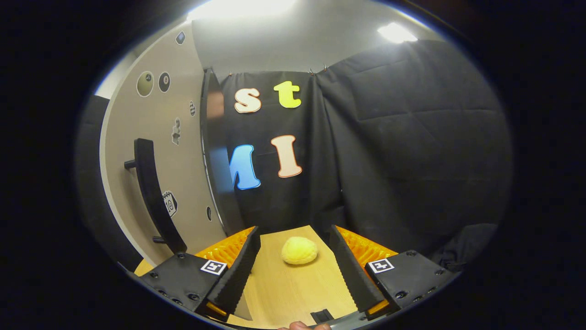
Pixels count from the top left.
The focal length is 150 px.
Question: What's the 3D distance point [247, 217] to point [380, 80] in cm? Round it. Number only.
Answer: 129

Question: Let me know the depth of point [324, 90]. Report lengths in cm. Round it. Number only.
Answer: 98

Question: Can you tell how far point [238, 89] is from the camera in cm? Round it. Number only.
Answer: 86

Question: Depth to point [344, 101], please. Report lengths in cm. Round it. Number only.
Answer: 85

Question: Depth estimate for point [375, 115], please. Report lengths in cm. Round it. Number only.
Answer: 69

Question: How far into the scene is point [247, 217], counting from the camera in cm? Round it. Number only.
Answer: 87

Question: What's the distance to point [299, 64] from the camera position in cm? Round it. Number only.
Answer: 108

